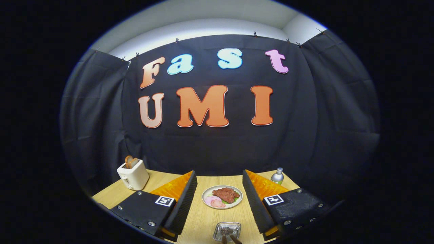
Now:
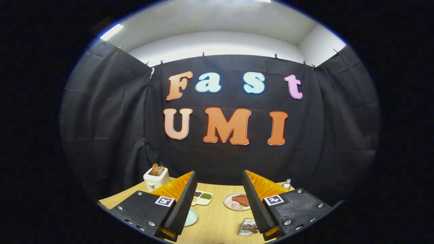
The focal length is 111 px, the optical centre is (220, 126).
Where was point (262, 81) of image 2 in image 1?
[239, 56]
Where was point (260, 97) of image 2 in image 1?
[238, 72]
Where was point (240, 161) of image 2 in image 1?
[222, 146]
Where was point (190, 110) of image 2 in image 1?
[162, 94]
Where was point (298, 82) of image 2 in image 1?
[282, 57]
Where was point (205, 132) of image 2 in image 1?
[179, 116]
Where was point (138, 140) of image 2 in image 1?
[118, 134]
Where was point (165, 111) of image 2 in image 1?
[140, 100]
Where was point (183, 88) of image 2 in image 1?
[155, 74]
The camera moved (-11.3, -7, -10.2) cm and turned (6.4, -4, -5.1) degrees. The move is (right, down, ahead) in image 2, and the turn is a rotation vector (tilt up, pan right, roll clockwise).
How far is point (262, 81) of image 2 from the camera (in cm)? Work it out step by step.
Same point in image 1: (239, 56)
Lens distortion: too large to triangulate
Estimated depth ≈ 80.5 cm
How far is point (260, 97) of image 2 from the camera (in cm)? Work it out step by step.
Same point in image 1: (238, 72)
Lens distortion: too large to triangulate
Estimated depth ≈ 80.0 cm
